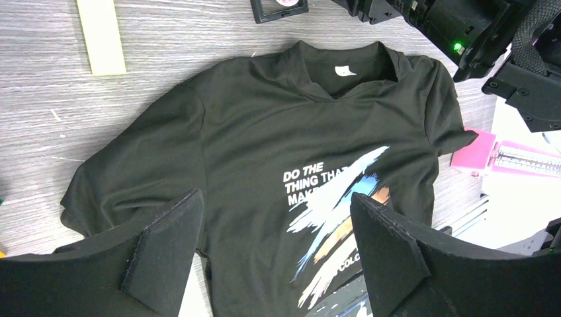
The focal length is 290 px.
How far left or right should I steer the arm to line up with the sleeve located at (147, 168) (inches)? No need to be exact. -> 5in left.
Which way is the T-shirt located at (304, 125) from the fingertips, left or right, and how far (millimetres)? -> 35mm right.
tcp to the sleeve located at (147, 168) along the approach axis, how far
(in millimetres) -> 76mm.
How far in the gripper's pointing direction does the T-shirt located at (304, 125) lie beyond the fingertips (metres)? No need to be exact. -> 0.19m.
